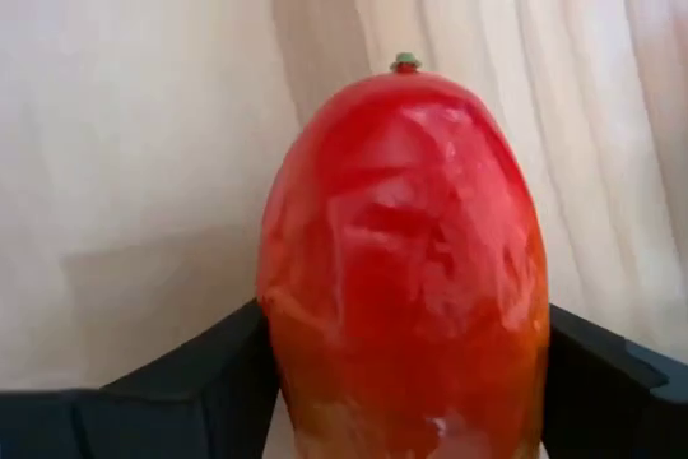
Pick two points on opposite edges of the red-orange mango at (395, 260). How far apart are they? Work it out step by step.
Physical size ≈ 5.5 cm
Edges: (259, 260), (545, 260)
Size in the image = 545 - 259 = 286 px
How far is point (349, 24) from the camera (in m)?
0.128
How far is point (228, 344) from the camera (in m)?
0.072
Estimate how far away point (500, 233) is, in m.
0.070
